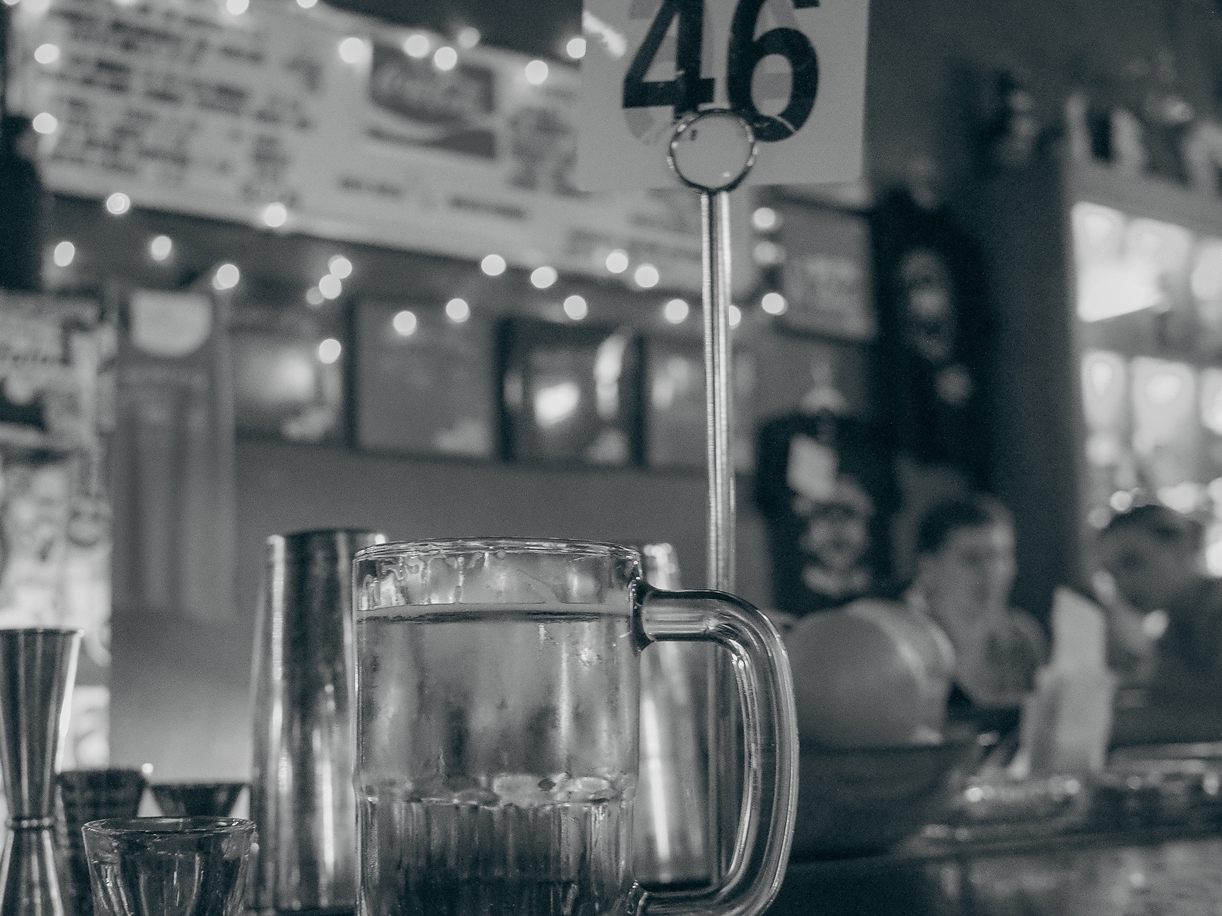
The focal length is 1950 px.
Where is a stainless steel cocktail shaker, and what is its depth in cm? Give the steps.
Position in the image: (305, 722)
Endpoints: (302, 908), (311, 533)
Span in pixels = sqrt((311 - 302)^2 + (908 - 533)^2) = 375 px
Physical span: about 14.8 cm
Depth = focal length * physical span / span in pixels = 1950 * 14.8 / 375 = 77.0 cm
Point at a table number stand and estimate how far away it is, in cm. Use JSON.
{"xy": [713, 179], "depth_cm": 69.0}
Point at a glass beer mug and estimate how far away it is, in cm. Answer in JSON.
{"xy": [534, 789], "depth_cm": 56.2}
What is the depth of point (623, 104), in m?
0.724
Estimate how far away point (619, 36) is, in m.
0.722
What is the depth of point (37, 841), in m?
0.732
